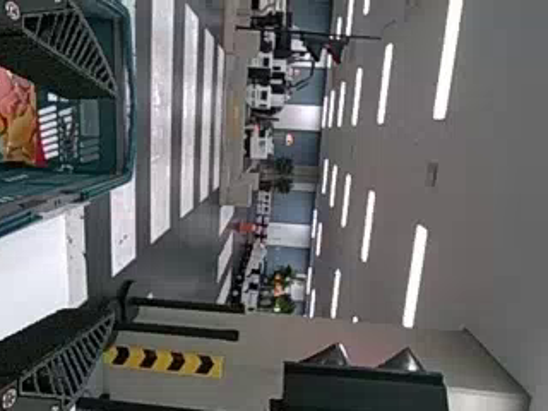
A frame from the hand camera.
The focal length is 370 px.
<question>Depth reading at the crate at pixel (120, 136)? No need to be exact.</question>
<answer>Roughly 44 centimetres</answer>
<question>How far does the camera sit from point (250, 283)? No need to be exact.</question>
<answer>Roughly 988 centimetres</answer>
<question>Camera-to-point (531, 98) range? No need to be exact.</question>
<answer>Roughly 254 centimetres</answer>
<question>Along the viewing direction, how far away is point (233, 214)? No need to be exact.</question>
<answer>Roughly 882 centimetres</answer>
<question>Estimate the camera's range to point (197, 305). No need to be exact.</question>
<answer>Roughly 274 centimetres</answer>
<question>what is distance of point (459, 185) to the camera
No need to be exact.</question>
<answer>Roughly 344 centimetres</answer>
